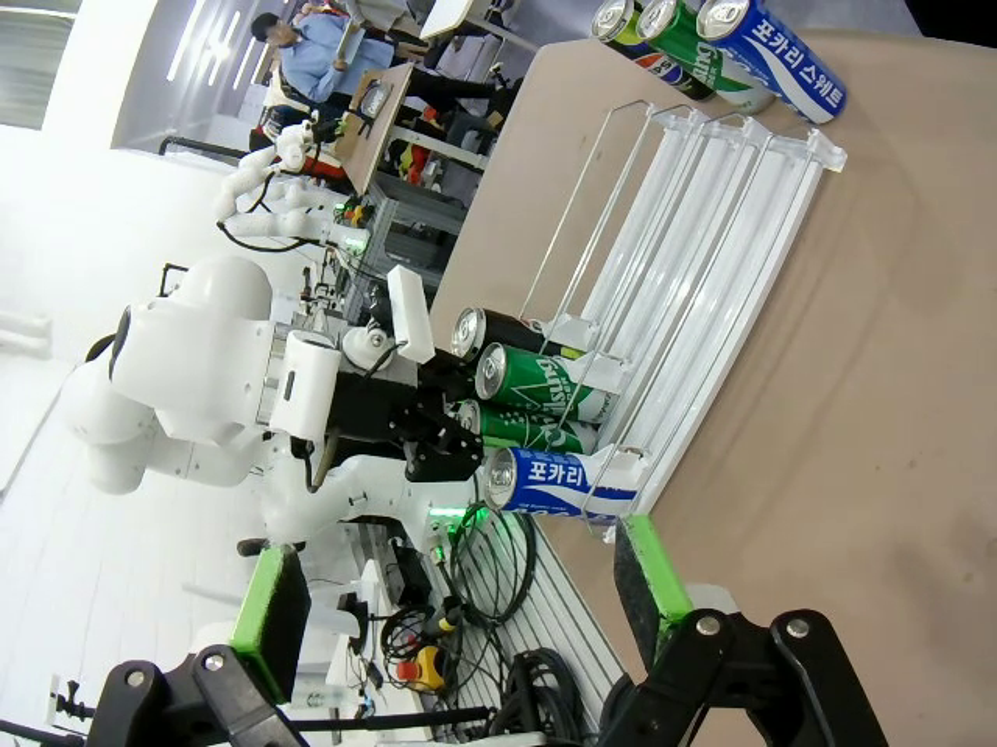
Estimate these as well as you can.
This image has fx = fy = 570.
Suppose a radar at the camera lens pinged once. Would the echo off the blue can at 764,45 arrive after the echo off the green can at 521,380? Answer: No
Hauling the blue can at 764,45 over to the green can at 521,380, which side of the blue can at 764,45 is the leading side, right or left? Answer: Left
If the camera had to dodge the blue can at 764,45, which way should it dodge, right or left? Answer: Left
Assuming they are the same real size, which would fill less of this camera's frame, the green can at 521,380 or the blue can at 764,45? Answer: The green can
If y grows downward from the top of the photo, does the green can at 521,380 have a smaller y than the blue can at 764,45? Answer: No
